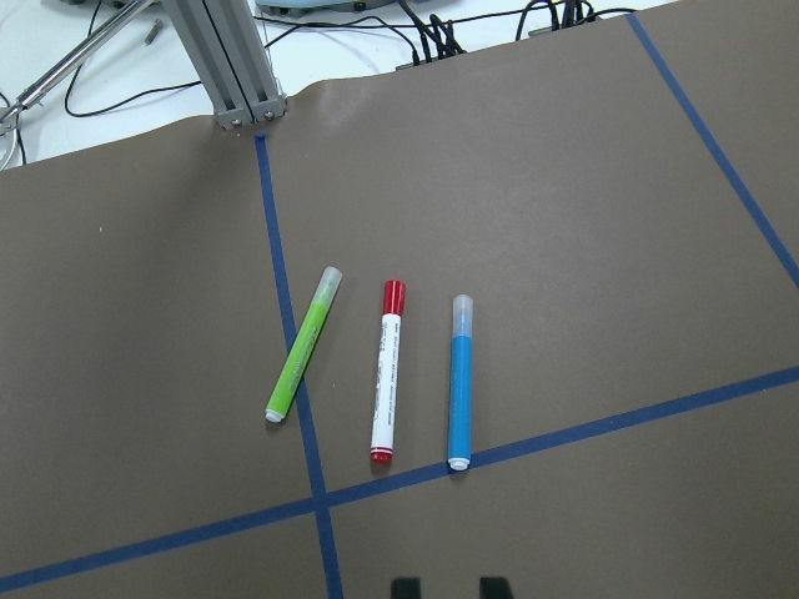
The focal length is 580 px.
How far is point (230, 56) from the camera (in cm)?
51.1
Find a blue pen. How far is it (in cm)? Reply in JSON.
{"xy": [458, 461], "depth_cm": 39.8}
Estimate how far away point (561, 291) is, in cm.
46.4
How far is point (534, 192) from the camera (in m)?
0.511
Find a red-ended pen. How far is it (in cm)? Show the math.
Position in the image: (395, 287)
Edges: (380, 462), (395, 280)
Apparent size = √((395 - 380)² + (462 - 280)²) = 183 px
Actual size ≈ 14.5 cm
Distance = focal length · actual size / apparent size = 580 · 14.5 / 183 = 46.0 cm
